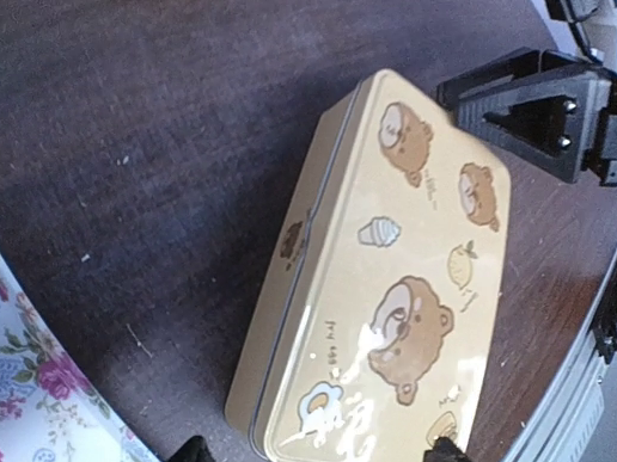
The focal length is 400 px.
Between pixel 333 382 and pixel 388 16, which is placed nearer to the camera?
pixel 333 382

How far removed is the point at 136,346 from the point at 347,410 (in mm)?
95

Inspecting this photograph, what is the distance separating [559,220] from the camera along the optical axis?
1.164ft

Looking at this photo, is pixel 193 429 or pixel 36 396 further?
pixel 193 429

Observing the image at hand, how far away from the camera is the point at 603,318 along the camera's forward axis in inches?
14.33

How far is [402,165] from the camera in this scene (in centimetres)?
18.5

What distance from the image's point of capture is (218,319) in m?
0.183

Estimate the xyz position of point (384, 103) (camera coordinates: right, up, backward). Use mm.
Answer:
(36, 62, -185)

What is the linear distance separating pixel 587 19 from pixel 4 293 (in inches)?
12.92

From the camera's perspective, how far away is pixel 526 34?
1.343 feet

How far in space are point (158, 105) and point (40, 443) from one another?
6.59 inches

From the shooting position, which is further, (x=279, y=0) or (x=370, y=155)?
(x=279, y=0)

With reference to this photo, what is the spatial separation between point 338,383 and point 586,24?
0.782ft

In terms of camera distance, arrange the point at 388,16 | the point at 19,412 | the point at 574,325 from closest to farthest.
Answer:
the point at 19,412 < the point at 388,16 < the point at 574,325

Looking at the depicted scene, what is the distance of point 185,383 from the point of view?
169 millimetres

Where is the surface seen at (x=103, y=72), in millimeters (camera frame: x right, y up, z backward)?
(-103, 80, -174)

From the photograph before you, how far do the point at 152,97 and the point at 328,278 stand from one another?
12.5 cm

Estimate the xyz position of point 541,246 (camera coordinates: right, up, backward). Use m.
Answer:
(0.213, -0.012, -0.327)

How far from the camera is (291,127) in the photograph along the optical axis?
0.724ft

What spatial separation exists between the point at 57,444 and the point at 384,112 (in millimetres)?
212

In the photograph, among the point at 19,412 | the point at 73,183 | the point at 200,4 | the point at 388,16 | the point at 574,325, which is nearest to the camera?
the point at 19,412

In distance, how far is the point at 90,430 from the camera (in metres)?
0.141

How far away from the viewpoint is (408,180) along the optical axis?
185mm
